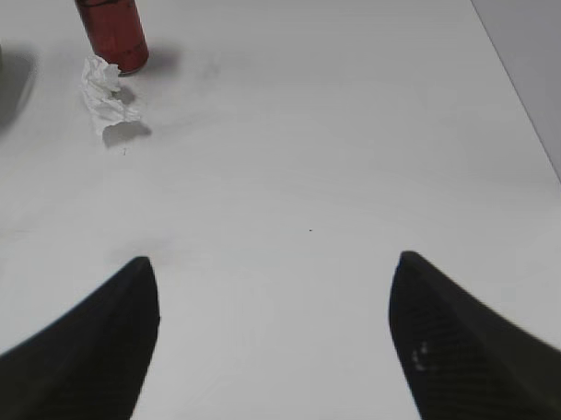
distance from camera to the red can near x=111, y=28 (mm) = 454
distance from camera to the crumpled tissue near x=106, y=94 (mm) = 450
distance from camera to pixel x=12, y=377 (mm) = 70
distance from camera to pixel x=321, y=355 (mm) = 332
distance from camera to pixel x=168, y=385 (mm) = 320
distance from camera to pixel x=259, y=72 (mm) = 500
